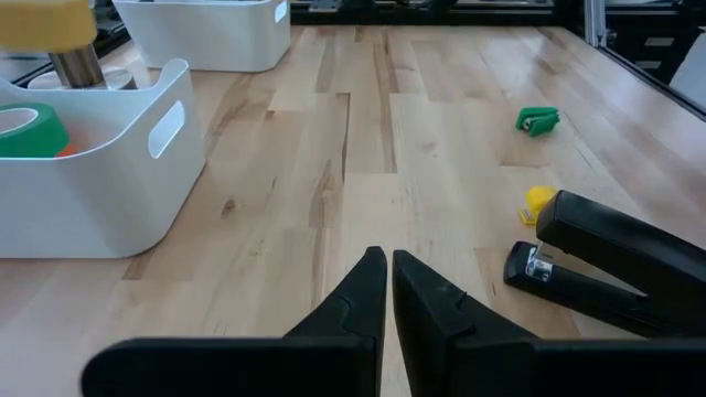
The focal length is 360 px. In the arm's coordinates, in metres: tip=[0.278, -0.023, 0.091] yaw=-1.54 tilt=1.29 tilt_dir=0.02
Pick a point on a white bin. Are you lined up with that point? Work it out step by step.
White bin: pixel (92, 203)
Spot straight below the gripper: below the image
Gap right in the image: about -0.152 m
Gap up in the image: about 0.076 m
Image right, in the arm's axes = (cos(yaw), sin(yaw)) = (cos(-1.54), sin(-1.54)) = (0.031, -1.000)
Image up, in the arm's axes = (-sin(yaw), cos(yaw)) = (1.000, 0.031)
Move = gap right * image right + gap up * image up = -0.152 * (0.031, -1.000) + 0.076 * (1.000, 0.031) = (0.071, 0.154) m
Target = tip + move = (0.278, -0.023) + (0.071, 0.154) = (0.349, 0.131) m
Length of the move = sqrt(0.071^2 + 0.154^2) = 0.170 m
Lined up (within 0.02 m)? 0.170 >= 0.02, so no
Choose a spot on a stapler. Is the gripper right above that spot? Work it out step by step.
Stapler: pixel (587, 232)
Spot straight below the gripper: below the image
Gap right in the image: about 0.105 m
Gap up in the image: about 0.056 m
Image right, in the arm's axes = (cos(yaw), sin(yaw)) = (cos(-1.54), sin(-1.54)) = (0.031, -1.000)
Image up, in the arm's axes = (-sin(yaw), cos(yaw)) = (1.000, 0.031)
Move = gap right * image right + gap up * image up = 0.105 * (0.031, -1.000) + 0.056 * (1.000, 0.031) = (0.059, -0.103) m
Target = tip + move = (0.278, -0.023) + (0.059, -0.103) = (0.337, -0.126) m
Length of the move = sqrt(0.059^2 + (-0.103)^2) = 0.119 m
Lined up (within 0.02 m)? 0.119 >= 0.02, so no
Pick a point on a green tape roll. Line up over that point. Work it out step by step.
Green tape roll: pixel (33, 131)
Spot straight below the gripper: below the image
Gap right in the image: about -0.237 m
Gap up in the image: about 0.153 m
Image right, in the arm's axes = (cos(yaw), sin(yaw)) = (cos(-1.54), sin(-1.54)) = (0.031, -1.000)
Image up, in the arm's axes = (-sin(yaw), cos(yaw)) = (1.000, 0.031)
Move = gap right * image right + gap up * image up = -0.237 * (0.031, -1.000) + 0.153 * (1.000, 0.031) = (0.146, 0.242) m
Target = tip + move = (0.278, -0.023) + (0.146, 0.242) = (0.424, 0.219) m
Length of the move = sqrt(0.146^2 + 0.242^2) = 0.283 m
Lined up to begin with (within 0.02 m)? 0.283 >= 0.02, so no
